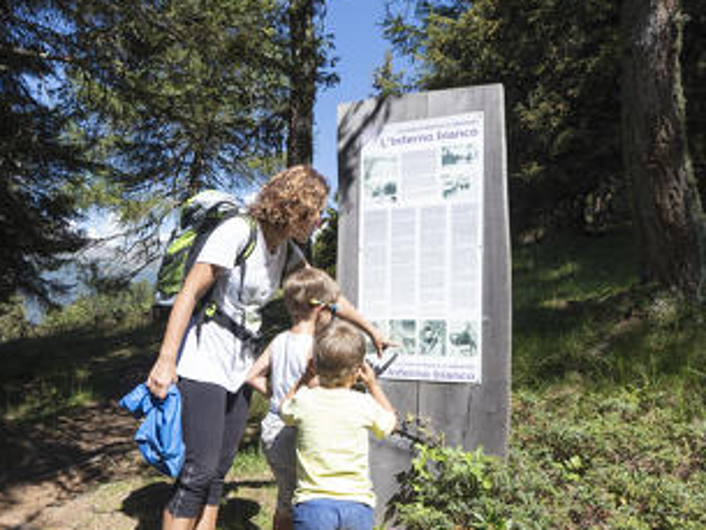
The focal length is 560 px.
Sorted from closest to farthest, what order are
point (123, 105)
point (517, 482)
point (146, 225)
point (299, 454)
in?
point (299, 454)
point (517, 482)
point (123, 105)
point (146, 225)

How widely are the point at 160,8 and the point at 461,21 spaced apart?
9.94 metres

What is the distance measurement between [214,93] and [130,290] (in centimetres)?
619

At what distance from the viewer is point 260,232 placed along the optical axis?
8.73 feet

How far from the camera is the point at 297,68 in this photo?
20.2 ft

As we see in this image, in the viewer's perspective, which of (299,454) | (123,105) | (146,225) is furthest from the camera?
(146,225)

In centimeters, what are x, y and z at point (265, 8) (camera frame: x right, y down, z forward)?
(-99, -267, 613)

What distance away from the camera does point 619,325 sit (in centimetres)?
635

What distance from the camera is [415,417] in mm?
3420

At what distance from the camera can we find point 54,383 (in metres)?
7.94

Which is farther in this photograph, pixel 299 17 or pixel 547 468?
pixel 299 17

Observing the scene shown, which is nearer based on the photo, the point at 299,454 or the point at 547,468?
the point at 299,454

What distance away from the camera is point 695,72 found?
1359cm

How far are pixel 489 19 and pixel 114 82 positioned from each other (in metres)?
9.87

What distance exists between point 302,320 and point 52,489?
3.15 m

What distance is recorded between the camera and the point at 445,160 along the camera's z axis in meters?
3.44

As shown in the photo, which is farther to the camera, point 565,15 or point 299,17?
point 565,15

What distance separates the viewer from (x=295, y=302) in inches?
108

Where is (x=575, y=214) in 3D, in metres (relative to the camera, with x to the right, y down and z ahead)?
(5.51, -1.20, 16.10)

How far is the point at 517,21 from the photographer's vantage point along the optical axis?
1244 cm

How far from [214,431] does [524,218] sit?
14.5 m

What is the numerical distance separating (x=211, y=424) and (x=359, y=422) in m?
0.70

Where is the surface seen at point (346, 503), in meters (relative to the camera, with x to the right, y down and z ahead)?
(-0.04, 1.01, 2.32)
